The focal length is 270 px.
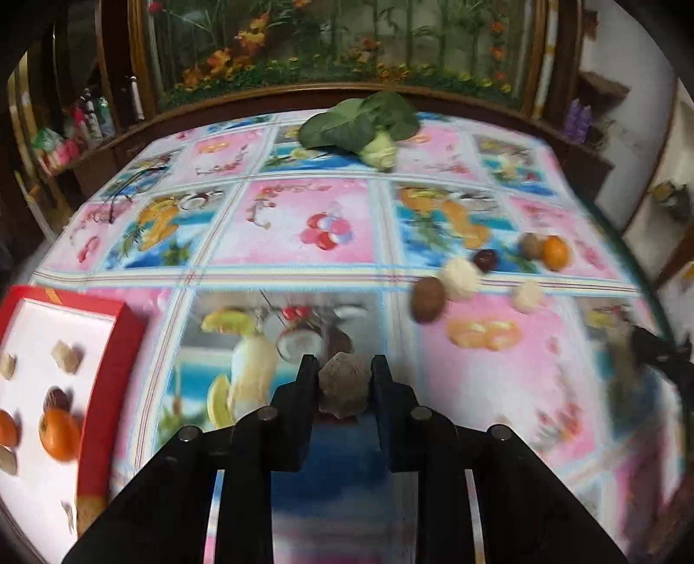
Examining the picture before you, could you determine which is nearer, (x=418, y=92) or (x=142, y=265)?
(x=142, y=265)

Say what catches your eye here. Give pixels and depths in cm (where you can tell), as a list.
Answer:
- red tray (110, 390)
- tablecloth (303, 226): 20.3 cm

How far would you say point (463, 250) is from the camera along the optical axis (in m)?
0.19

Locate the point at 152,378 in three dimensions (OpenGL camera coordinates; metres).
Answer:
(-0.113, -0.050, -0.123)

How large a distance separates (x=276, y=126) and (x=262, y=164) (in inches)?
4.09

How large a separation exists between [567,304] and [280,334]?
0.21m

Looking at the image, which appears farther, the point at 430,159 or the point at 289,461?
the point at 430,159

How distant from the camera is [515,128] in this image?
2.775 ft

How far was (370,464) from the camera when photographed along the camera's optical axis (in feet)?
0.34

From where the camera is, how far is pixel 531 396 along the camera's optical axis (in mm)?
118

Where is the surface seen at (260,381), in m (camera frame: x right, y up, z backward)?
(-0.043, -0.045, -0.127)

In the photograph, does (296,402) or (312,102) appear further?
(312,102)

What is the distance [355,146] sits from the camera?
259 millimetres

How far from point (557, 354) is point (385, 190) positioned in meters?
0.20

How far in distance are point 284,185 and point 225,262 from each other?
109 millimetres

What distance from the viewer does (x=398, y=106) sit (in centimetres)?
24.1

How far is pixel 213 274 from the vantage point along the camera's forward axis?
0.566 feet

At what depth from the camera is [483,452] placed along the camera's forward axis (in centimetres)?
6.4
